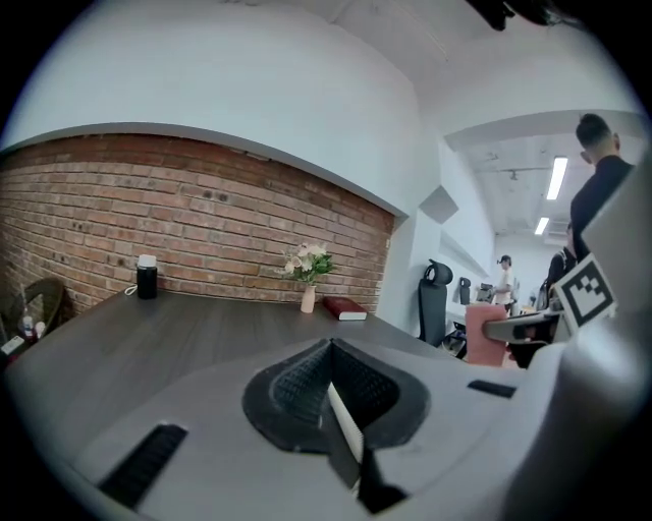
Comparing the spot at x=319, y=291 with the spot at x=463, y=183, the nearer to the camera is the spot at x=319, y=291.
The distance from the camera to the spot at x=315, y=226 exceeds that to the spot at x=246, y=355 by 0.473 metres.
From where the picture was taken, the spot at x=318, y=219 is about 0.793 metres away.
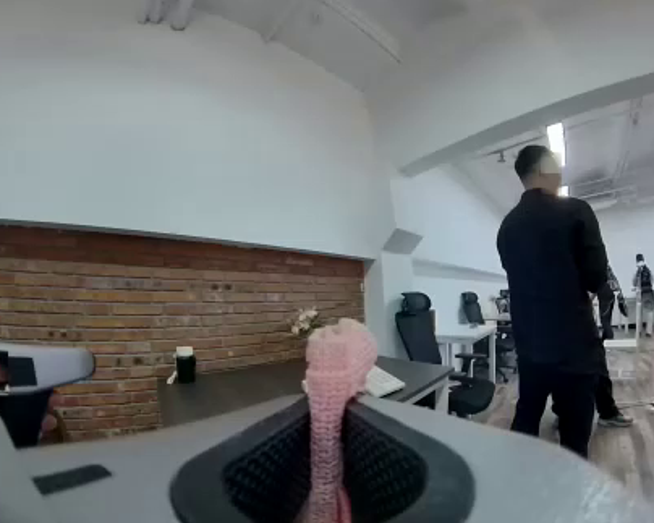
Comparing the spot at x=395, y=465 with the spot at x=491, y=208, the nearer to the camera is the spot at x=395, y=465.
The distance from the camera to the spot at x=384, y=318 exceeds that to the spot at x=220, y=407 by 1.032 metres.
From where the picture was taken, the spot at x=463, y=282 is about 3.227 metres away.
